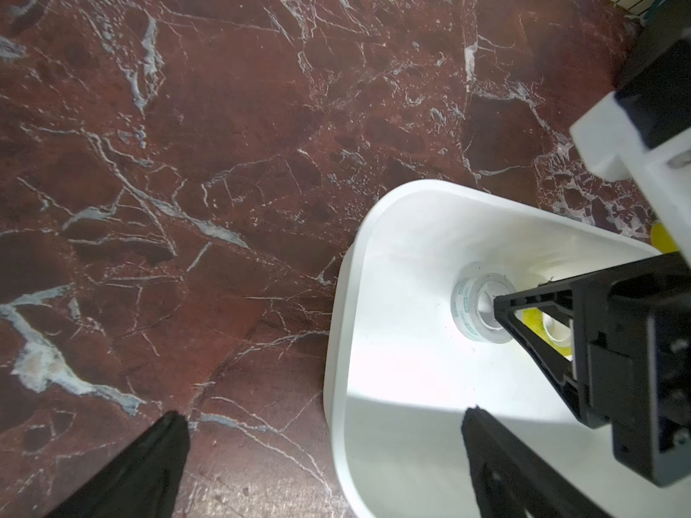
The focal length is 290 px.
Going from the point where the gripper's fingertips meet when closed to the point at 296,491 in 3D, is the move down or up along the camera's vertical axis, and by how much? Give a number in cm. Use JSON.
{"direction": "down", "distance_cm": 8.2}

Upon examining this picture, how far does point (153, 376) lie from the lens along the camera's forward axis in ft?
0.523

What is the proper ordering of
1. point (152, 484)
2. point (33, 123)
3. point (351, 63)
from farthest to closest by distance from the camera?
point (351, 63)
point (33, 123)
point (152, 484)

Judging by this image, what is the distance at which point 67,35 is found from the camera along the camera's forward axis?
0.170 metres

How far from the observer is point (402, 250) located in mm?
217

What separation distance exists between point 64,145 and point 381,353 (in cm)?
23.3

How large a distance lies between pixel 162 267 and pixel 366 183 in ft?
0.491

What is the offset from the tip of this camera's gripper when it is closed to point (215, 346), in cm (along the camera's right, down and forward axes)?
(-7.2, 0.0, 7.7)

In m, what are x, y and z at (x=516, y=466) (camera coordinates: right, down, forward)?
(0.041, 0.047, 0.074)

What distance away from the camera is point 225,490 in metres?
0.163

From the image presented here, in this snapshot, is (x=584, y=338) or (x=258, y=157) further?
(x=258, y=157)

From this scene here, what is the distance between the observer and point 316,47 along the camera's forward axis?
0.226 m

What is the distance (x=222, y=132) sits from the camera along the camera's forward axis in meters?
0.192

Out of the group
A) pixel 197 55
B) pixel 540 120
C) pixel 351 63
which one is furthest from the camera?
pixel 540 120

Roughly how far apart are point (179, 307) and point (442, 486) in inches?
7.59

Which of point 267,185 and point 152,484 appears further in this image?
point 267,185

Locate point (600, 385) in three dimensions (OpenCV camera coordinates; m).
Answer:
(0.103, 0.048, 0.127)

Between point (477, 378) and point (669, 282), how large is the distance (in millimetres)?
127

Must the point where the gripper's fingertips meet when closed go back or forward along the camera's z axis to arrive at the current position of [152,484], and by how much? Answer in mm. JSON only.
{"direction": "back", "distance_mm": 20}

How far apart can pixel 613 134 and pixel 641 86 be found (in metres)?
0.017

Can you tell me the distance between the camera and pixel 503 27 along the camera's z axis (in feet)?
0.975

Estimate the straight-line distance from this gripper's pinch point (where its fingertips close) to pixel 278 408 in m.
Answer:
0.098

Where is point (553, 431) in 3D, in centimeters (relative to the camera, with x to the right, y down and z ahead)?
(16.0, 12.5, 23.9)

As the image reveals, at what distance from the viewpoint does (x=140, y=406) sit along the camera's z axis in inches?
6.11

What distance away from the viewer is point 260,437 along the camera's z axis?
173 mm

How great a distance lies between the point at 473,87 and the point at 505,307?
0.192m
